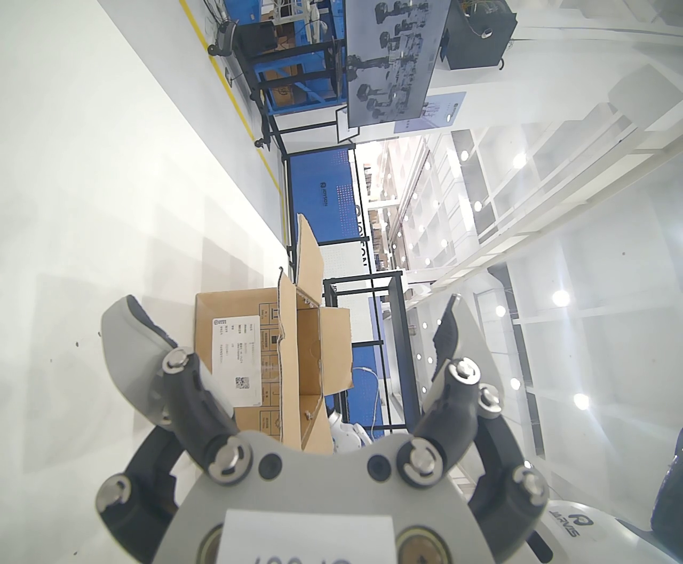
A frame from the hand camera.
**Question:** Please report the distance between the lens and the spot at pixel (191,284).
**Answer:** 39 cm

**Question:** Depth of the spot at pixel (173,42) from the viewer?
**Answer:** 134 cm

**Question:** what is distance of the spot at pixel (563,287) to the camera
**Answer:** 389 cm

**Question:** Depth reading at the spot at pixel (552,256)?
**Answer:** 406 cm

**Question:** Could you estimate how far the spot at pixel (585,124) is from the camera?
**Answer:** 332 cm

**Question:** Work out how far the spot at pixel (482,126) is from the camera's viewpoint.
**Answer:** 353 cm

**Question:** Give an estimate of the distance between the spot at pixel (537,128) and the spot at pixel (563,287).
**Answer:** 252 cm

